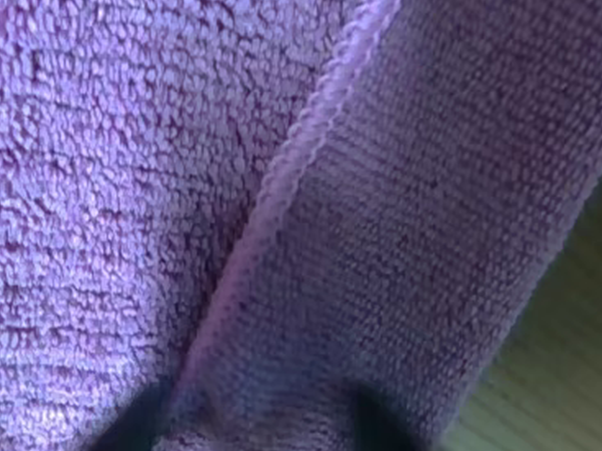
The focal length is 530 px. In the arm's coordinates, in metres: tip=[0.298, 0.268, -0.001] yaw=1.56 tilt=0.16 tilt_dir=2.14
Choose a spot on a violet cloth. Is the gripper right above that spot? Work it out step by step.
Violet cloth: pixel (17, 100)
Spot straight below the gripper: (239, 399)
Gap right in the picture ≈ -0.033 m
Gap up in the picture ≈ 0.056 m
Picture right, in the arm's axes = (cos(yaw), sin(yaw)) = (cos(1.56), sin(1.56)) = (0.011, 1.000)
Picture up, in the arm's axes = (-sin(yaw), cos(yaw)) = (-1.000, 0.011)
Move = gap right × picture right + gap up × picture up = -0.033 × (0.011, 1.000) + 0.056 × (-1.000, 0.011) = (-0.056, -0.032) m
New position = tip + move = (0.298, 0.268) + (-0.056, -0.032) = (0.242, 0.236) m
Length of the move = √((-0.056)² + (-0.032)²) = 0.064 m
Lined up (within 0.02 m)? 0.064 ≥ 0.02, so no
